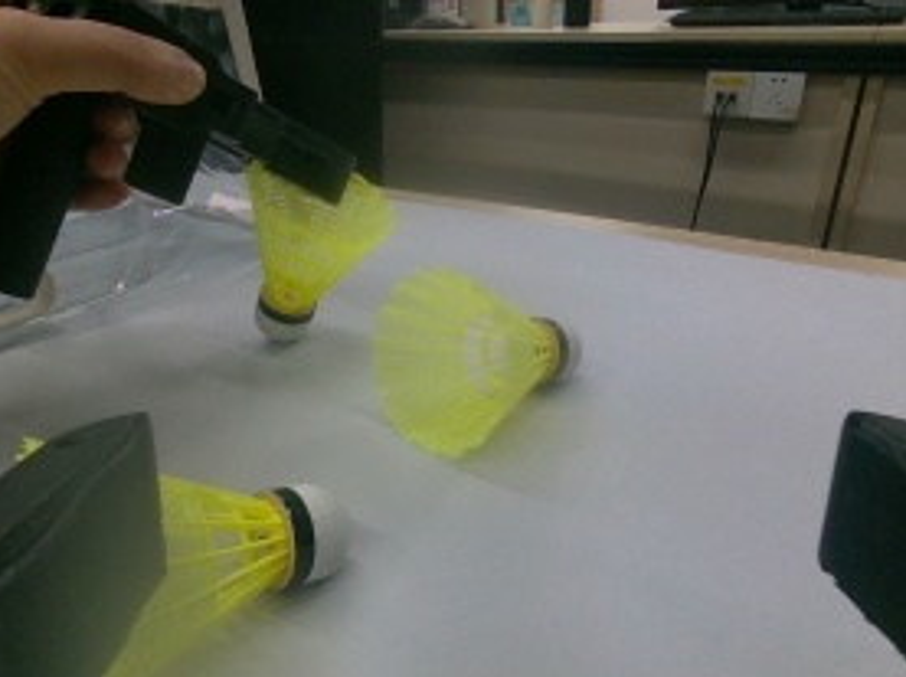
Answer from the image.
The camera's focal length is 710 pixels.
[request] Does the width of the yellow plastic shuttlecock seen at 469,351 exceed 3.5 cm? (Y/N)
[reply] Y
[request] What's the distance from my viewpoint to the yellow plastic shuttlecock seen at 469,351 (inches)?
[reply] Maybe 10.6 in.
